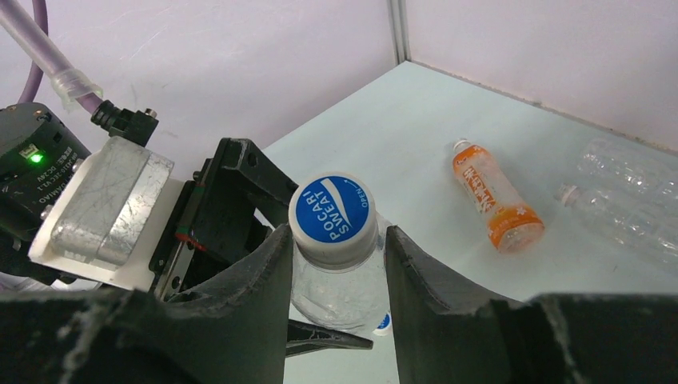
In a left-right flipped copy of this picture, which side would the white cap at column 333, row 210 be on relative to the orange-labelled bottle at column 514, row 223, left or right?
Right
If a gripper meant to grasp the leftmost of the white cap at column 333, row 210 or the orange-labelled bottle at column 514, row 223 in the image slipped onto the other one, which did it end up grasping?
The orange-labelled bottle
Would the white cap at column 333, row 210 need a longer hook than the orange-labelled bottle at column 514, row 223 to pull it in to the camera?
No
